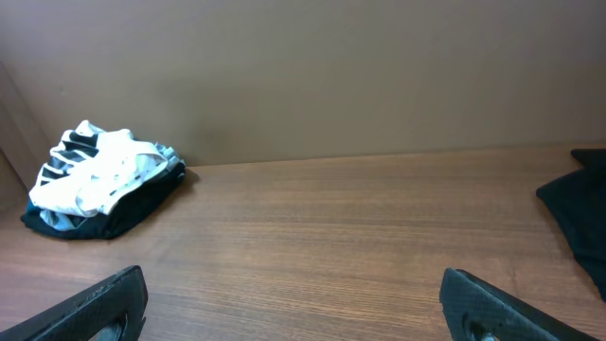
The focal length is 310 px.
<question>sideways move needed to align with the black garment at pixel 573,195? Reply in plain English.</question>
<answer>The side-to-side move that centers the gripper on the black garment at pixel 573,195 is 339 mm right.</answer>
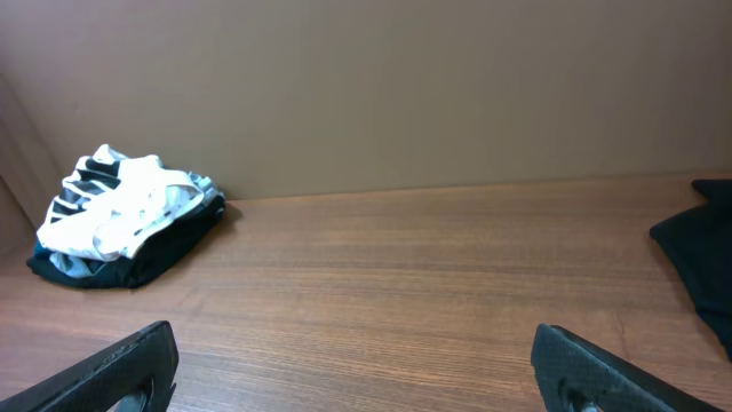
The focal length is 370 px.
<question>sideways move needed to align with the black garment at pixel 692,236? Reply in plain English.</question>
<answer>The side-to-side move that centers the gripper on the black garment at pixel 692,236 is 337 mm right.</answer>
